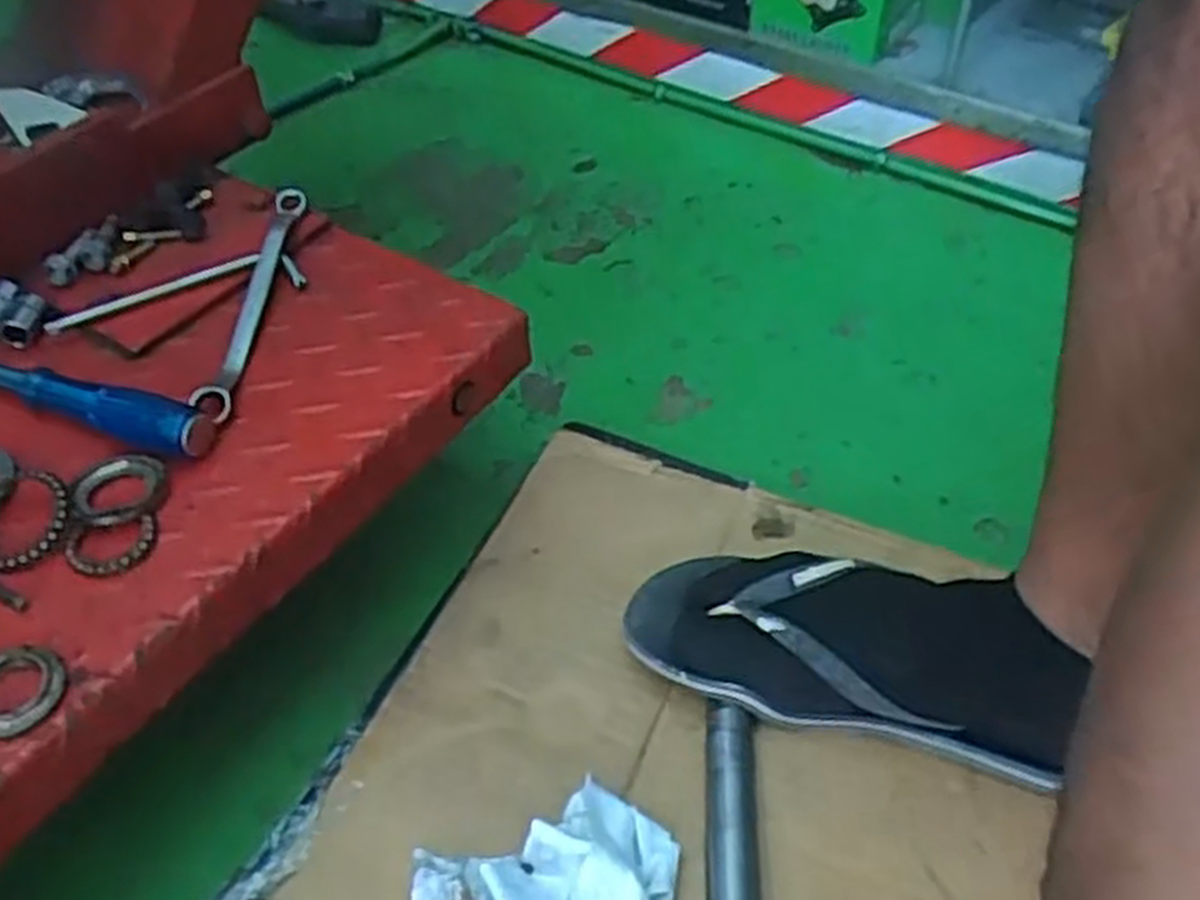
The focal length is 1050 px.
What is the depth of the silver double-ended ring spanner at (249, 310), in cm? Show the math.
Edges: (307, 199), (212, 421)
Physical size ≈ 13.7 cm
Apparent size = sqrt((307 - 212)^2 + (421 - 199)^2) = 241 px
Distance = focal length * physical size / apparent size = 1050 * 13.7 / 241 = 59.7 cm
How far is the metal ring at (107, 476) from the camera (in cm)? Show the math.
Edges: (72, 503), (168, 476)
Physical size ≈ 4.7 cm
Apparent size = sqrt((168 - 72)^2 + (503 - 476)^2) = 100 px
Distance = focal length * physical size / apparent size = 1050 * 4.7 / 100 = 49.4 cm
